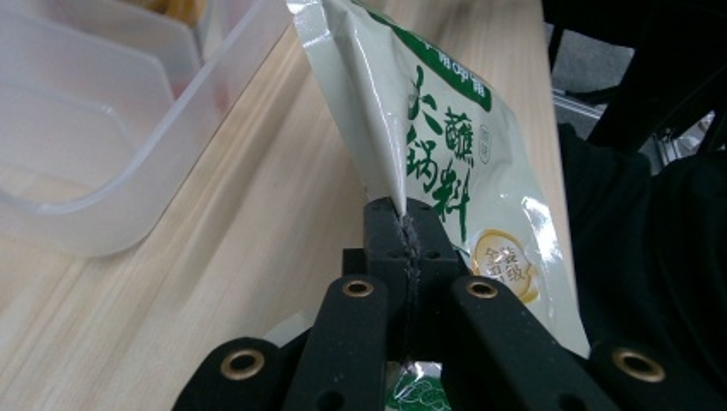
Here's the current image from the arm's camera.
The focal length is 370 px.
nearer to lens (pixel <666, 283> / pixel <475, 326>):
pixel <475, 326>
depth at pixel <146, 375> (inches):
5.3
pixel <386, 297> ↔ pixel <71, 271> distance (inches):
5.8
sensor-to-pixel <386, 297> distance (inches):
2.7
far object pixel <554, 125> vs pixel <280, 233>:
pixel <554, 125>
